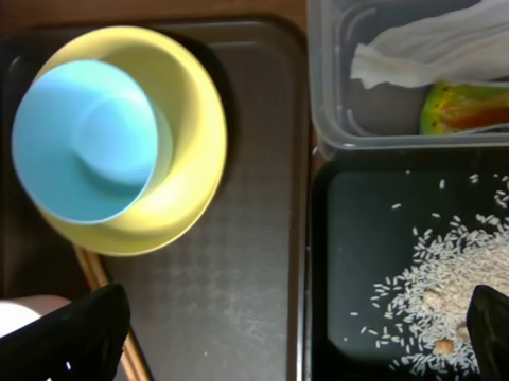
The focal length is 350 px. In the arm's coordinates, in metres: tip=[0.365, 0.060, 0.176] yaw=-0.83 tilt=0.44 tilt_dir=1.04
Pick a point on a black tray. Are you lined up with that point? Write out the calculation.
Black tray: at (362, 236)
Where the gripper would land: (326, 231)
Error right in the picture ~ 0.028 m
Error up in the picture ~ -0.004 m
Picture right, in the arm's axes = (cos(yaw), sin(yaw)) = (cos(-0.83), sin(-0.83)) = (0.675, -0.738)
Picture up, in the arm's axes = (-sin(yaw), cos(yaw)) = (0.738, 0.675)
Move = error right * picture right + error up * picture up = 0.028 * (0.675, -0.738) + (-0.004) * (0.738, 0.675) = (0.016, -0.023) m
New position = tip + move = (0.365, 0.060) + (0.016, -0.023) = (0.381, 0.037) m
Distance to move = sqrt(0.016**2 + (-0.023)**2) = 0.028 m
Lined up (within 0.02 m)? 0.028 >= 0.02, so no
